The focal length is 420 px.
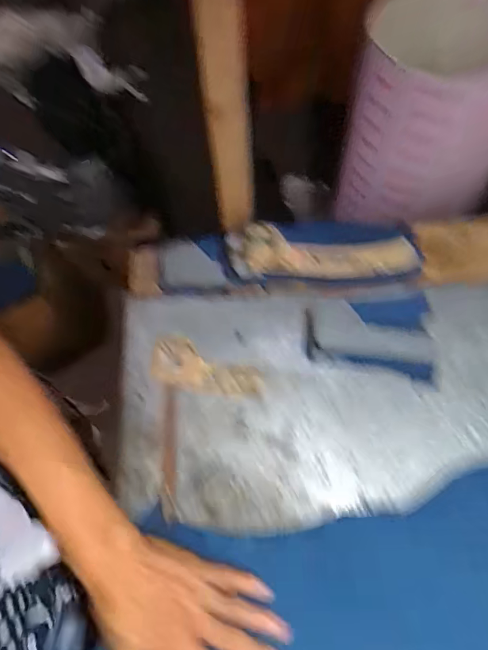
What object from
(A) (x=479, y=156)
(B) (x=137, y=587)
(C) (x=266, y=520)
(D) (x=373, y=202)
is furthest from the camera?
(D) (x=373, y=202)

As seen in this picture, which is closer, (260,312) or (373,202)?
(260,312)

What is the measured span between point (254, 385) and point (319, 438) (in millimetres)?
91

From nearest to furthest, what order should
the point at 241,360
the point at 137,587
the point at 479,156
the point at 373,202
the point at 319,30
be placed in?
1. the point at 137,587
2. the point at 241,360
3. the point at 319,30
4. the point at 479,156
5. the point at 373,202

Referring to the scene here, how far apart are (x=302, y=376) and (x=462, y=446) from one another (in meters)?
0.180

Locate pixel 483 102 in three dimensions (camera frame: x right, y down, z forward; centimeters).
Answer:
(34.5, -32.1, 60.9)

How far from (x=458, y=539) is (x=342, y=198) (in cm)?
68.0

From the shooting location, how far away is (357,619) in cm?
46.5

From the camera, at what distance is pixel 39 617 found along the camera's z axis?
0.336 meters

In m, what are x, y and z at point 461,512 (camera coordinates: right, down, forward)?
(0.252, 0.218, 0.490)

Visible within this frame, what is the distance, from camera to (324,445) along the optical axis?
1.458ft

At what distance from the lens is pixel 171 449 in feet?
1.454

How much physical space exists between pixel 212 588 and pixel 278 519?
8.6 centimetres

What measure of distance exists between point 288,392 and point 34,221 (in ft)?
3.831

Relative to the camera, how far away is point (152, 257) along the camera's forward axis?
0.545m

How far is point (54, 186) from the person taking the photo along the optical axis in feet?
3.788

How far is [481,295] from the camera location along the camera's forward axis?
0.484 metres

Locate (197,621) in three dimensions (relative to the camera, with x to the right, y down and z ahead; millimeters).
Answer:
(-40, 254, 362)

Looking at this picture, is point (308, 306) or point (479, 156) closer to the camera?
point (308, 306)

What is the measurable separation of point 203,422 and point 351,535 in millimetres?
230

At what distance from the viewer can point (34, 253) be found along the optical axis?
1.418 m

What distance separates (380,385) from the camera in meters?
0.469

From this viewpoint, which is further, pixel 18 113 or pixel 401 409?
pixel 18 113
